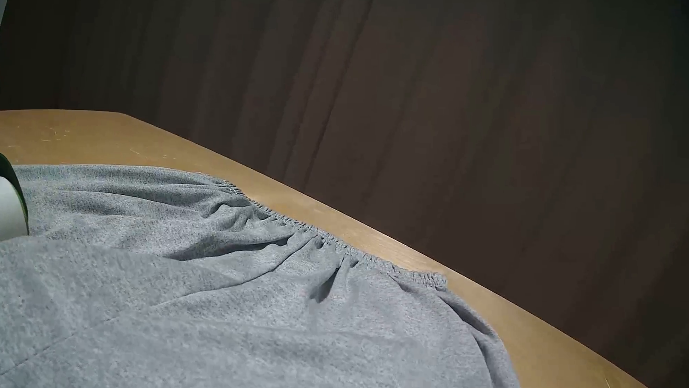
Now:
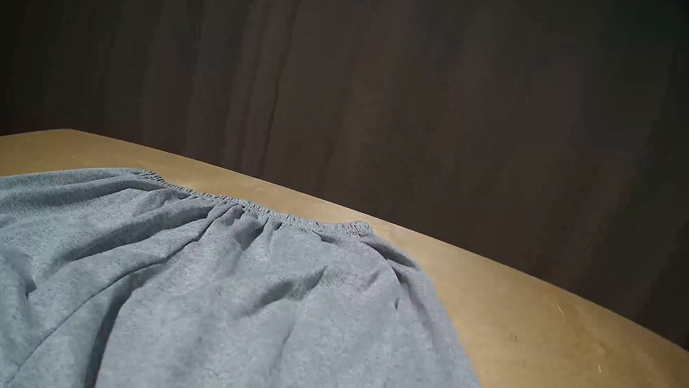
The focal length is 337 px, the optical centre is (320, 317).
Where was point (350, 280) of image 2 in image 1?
[425, 333]
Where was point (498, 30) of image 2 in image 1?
[565, 80]
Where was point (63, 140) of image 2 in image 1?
[124, 125]
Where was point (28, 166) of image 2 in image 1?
[89, 148]
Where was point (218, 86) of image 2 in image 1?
[277, 93]
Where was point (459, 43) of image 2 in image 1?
[525, 88]
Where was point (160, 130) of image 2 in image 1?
[212, 127]
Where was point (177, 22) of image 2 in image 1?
[245, 21]
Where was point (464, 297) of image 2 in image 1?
[526, 363]
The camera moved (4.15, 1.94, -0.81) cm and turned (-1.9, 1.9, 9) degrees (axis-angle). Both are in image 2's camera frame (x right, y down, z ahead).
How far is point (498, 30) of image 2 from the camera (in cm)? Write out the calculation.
In image 1: (565, 80)
Lens distortion: too large to triangulate
Depth ≈ 71.5 cm
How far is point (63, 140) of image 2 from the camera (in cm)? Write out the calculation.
In image 1: (124, 125)
Lens distortion: too large to triangulate
Depth ≈ 45.9 cm
